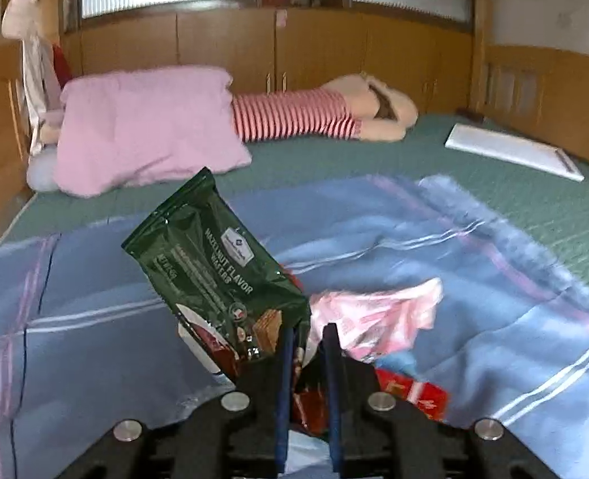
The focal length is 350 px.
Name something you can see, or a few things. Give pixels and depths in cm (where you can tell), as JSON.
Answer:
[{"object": "pink pillow", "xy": [145, 136], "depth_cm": 75.6}, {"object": "red packet", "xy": [414, 397]}, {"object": "white board", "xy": [513, 151], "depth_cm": 103.2}, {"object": "green hazelnut wafer bag", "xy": [213, 275], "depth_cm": 13.7}, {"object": "striped plush toy", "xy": [320, 114], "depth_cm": 105.0}, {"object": "blue blanket", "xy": [94, 383], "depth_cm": 28.7}]

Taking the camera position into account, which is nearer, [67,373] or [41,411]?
[41,411]

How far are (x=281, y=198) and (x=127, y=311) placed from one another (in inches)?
14.39

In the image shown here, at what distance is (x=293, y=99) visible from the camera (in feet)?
3.442

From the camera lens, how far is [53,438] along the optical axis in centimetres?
22.3

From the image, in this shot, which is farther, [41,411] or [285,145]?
[285,145]

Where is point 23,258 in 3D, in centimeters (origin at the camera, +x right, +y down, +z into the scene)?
(-48.5, 2.9, 48.4)

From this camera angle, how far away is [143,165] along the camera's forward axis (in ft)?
2.410

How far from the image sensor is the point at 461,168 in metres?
0.835

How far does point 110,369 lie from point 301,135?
92.9 cm

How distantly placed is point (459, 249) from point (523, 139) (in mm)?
1100

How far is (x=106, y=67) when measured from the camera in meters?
1.069

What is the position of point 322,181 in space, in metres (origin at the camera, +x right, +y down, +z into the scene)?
(0.059, -0.123, 0.735)

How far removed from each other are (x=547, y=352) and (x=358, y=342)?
0.768 feet

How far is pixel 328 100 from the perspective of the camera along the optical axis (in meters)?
1.070

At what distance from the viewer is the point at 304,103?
105.0 centimetres

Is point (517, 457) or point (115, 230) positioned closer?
point (517, 457)

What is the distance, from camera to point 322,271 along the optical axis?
0.450 meters
